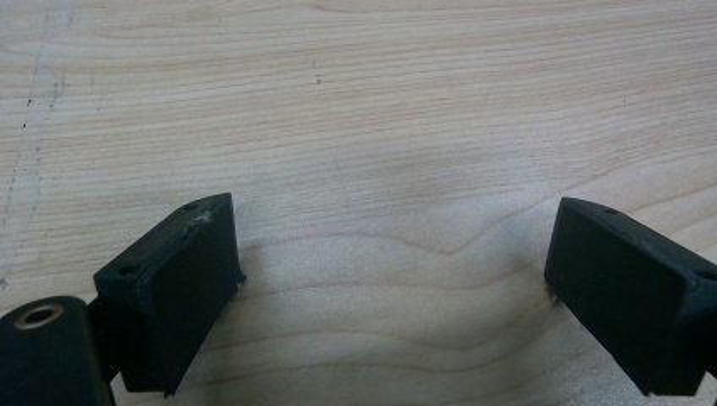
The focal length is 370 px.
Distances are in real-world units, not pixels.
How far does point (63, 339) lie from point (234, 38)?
12.1cm

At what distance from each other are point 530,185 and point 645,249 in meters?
0.05

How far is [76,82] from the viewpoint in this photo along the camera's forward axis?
130 mm

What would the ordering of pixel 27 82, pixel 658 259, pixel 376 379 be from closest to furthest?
pixel 658 259 → pixel 376 379 → pixel 27 82

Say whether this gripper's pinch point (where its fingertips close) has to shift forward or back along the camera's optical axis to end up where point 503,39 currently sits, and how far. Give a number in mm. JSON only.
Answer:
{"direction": "forward", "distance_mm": 28}

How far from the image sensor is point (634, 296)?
65 mm

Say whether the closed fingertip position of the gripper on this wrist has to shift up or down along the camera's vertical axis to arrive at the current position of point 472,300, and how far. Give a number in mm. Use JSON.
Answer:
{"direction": "down", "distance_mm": 19}

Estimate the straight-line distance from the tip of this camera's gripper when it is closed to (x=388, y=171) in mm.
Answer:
16

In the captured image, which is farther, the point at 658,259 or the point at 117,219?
the point at 117,219

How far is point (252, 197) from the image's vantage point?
111 millimetres

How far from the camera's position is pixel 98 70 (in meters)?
0.13

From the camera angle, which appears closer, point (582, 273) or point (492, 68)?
point (582, 273)

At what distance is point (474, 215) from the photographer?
108 mm

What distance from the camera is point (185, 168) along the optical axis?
0.12 meters

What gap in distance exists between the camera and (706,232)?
4.17 inches

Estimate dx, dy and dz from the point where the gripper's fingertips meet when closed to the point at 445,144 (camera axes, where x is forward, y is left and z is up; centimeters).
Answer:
(0.7, -1.8, 2.5)

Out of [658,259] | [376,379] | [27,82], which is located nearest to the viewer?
[658,259]

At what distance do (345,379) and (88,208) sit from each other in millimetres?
90

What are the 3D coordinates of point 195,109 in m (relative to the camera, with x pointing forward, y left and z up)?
(0.125, 0.055, 0.032)

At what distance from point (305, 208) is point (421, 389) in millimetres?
57

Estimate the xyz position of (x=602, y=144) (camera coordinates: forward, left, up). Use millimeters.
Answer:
(120, -81, 19)

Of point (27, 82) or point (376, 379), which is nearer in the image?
point (376, 379)

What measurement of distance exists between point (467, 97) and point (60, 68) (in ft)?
0.49

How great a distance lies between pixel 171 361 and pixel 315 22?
5.05 inches

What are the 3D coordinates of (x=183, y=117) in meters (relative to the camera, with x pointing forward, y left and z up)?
(0.123, 0.059, 0.029)

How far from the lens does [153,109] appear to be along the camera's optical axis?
125mm

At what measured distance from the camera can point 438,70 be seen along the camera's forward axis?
0.13 meters
